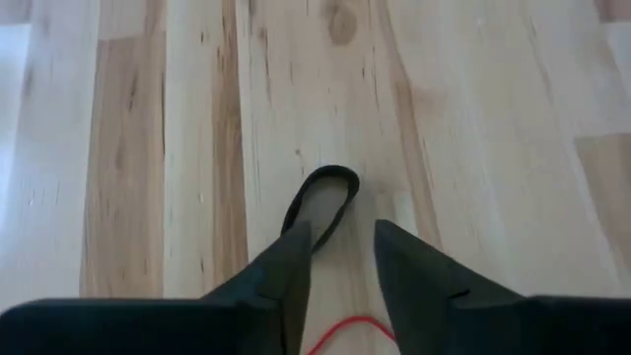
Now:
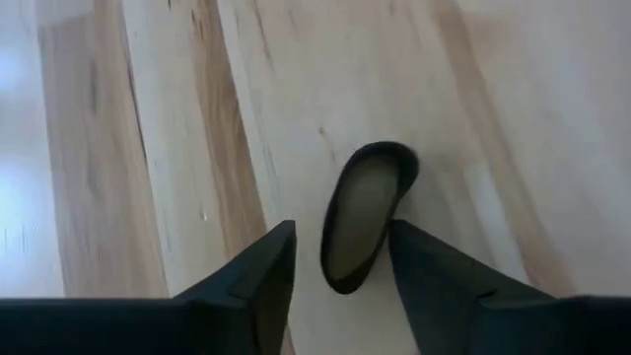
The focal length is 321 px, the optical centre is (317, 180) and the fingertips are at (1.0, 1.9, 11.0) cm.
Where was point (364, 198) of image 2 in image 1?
[318, 202]
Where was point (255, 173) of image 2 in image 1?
[245, 174]
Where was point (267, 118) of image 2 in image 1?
[260, 136]
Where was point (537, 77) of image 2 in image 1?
[457, 138]
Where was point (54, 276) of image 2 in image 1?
[77, 235]
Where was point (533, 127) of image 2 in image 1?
[448, 172]
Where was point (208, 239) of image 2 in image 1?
[201, 217]
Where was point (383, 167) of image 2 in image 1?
[335, 182]
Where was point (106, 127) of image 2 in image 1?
[138, 124]
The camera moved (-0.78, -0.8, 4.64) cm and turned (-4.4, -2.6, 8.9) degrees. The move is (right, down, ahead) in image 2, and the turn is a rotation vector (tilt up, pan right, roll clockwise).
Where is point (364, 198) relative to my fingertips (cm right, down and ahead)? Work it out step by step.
Match in image 1: (318, 202)
Lens distortion: small
With the camera's turn undone = (318, 202) rotated by (4.4, 2.6, -8.9) degrees = (334, 176)
Shift in x = 334 - 364 = -30 px
Pixels from centre = 334 - 317 = 17 px
Depth = (focal length × move right - pixels from centre × move ahead) / shift = (321 × (-0.78) - 17 × 4.64) / (-30) = (-250.38 - 78.88) / (-30) = -329.26 / (-30) = 11.0 cm
Right of the camera = (x - centre x) × depth / focal length = (364 - 317) × 11.0 / 321 = 1.6 cm
Down from the camera = (y - centre y) × depth / focal length = (198 - 180) × 11.0 / 321 = 0.6 cm
From the fingertips = (right, down, depth) - fingertips = (1.6, 0.6, 11.0) - (1.0, 1.9, 11.0) = (0.6, -1.3, 0.0) cm
If I closed now, would that point be between the fingertips? maybe
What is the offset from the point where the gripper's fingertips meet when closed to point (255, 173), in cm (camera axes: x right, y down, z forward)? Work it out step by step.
Match in image 1: (245, 174)
Lens distortion: small
With the camera's turn undone = (245, 174) rotated by (4.4, 2.6, -8.9) degrees = (258, 160)
Shift in y = 160 - 173 = -13 px
Pixels from centre = 160 - 180 = -20 px
Depth = (focal length × move down - pixels from centre × move ahead) / shift = (321 × (-0.8) - (-20) × 4.64) / (-13) = (-256.8 - (-92.8)) / (-13) = -164 / (-13) = 12.6 cm
Right of the camera = (x - centre x) × depth / focal length = (255 - 317) × 12.6 / 321 = -2.4 cm
Down from the camera = (y - centre y) × depth / focal length = (173 - 180) × 12.6 / 321 = -0.3 cm
From the fingertips = (right, down, depth) - fingertips = (-2.4, -0.3, 12.6) - (1.0, 1.9, 11.0) = (-3.4, -2.2, 1.6) cm
If I closed now, would that point be between the fingertips? no
